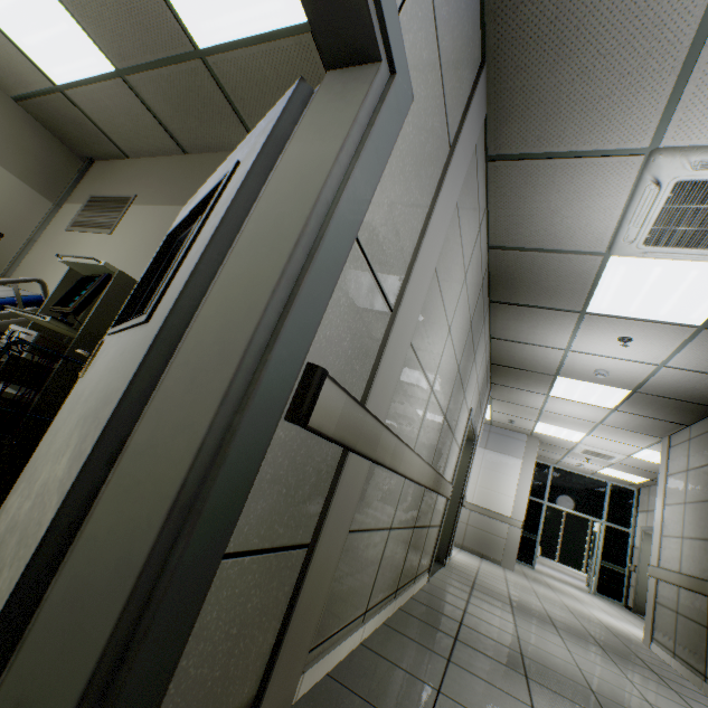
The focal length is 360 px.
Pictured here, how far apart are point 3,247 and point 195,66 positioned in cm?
328

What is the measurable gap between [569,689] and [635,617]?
8620 millimetres

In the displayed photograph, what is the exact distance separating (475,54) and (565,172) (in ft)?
3.47

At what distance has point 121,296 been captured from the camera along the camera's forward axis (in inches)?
86.2

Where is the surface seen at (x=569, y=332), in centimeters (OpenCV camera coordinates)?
(263, -26, 437)

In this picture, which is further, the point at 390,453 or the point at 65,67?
the point at 65,67

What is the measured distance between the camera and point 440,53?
1525 mm

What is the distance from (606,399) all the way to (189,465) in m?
6.73

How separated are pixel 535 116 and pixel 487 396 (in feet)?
17.6

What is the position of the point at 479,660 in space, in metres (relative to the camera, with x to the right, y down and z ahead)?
(0.88, 2.16, 2.52)

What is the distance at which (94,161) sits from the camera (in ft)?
14.8

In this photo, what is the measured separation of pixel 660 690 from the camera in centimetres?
342

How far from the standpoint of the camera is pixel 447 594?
13.2 ft

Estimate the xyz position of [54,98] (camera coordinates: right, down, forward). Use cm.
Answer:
(-309, -263, 369)

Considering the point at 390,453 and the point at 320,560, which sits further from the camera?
the point at 390,453

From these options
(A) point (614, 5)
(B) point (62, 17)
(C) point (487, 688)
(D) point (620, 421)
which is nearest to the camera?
(A) point (614, 5)

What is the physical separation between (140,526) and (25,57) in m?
4.79

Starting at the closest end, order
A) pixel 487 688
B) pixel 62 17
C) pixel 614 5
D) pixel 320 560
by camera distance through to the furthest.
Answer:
pixel 320 560 < pixel 614 5 < pixel 487 688 < pixel 62 17

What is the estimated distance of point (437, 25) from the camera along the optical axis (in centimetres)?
145

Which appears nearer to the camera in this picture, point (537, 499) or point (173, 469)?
point (173, 469)

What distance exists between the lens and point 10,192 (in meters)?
4.09

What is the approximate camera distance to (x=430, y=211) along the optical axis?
1.77 metres

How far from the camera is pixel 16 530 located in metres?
1.09
